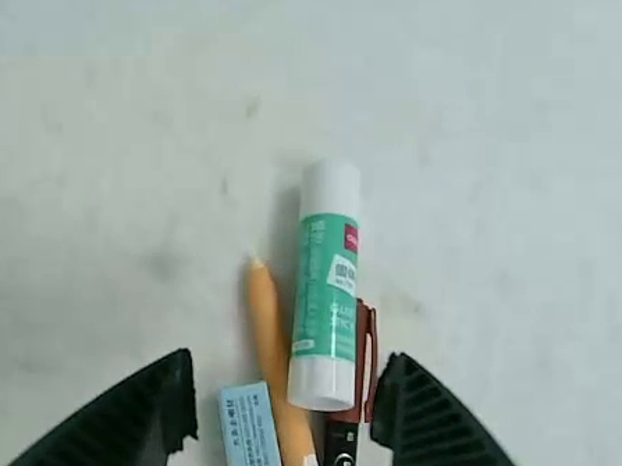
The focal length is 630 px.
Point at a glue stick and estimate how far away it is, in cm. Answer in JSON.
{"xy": [322, 360], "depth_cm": 20.4}
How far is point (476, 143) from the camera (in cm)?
25.4
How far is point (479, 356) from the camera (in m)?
0.23
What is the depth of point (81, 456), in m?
0.10
